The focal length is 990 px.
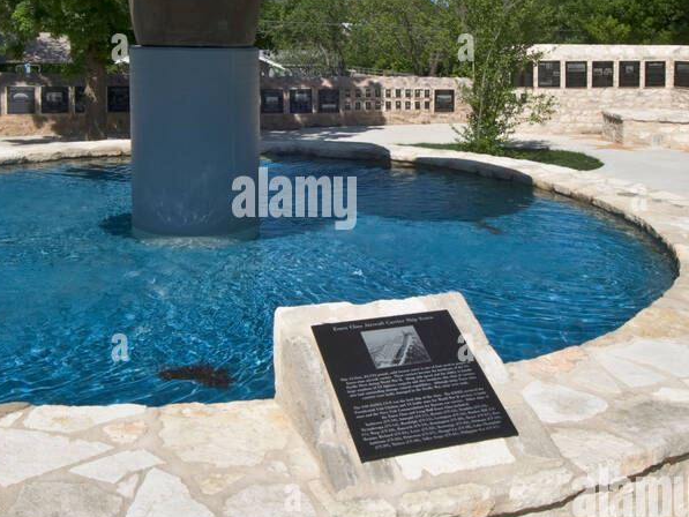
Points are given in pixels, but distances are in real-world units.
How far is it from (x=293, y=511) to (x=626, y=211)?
7.60 meters

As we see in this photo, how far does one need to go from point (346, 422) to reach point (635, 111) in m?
17.7

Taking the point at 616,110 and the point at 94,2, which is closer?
the point at 94,2

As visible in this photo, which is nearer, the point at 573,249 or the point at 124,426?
the point at 124,426

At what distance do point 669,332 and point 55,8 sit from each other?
564 inches

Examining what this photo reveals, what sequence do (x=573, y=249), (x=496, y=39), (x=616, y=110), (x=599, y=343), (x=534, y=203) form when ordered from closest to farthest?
(x=599, y=343) < (x=573, y=249) < (x=534, y=203) < (x=496, y=39) < (x=616, y=110)

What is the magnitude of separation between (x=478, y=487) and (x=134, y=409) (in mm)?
1736

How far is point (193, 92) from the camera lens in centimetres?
918

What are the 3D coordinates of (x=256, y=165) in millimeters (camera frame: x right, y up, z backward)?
(-876, 921, -9775)

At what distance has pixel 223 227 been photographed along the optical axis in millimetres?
9575

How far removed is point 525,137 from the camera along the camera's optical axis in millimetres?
20610

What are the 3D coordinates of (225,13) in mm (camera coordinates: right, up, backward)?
(-1109, 2277, -9129)

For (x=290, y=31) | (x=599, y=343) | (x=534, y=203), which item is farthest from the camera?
(x=290, y=31)

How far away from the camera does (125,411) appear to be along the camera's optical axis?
4.70m

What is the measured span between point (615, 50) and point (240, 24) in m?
15.0

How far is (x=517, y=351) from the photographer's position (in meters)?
6.78

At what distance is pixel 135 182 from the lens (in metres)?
9.61

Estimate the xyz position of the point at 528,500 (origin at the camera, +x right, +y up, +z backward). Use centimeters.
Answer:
(73, -97, -401)

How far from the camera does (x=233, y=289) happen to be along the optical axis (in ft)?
26.2

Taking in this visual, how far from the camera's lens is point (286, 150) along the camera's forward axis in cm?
1593

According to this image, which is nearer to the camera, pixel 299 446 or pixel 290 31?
pixel 299 446

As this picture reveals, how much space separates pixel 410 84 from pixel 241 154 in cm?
1463

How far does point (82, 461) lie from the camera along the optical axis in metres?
4.17
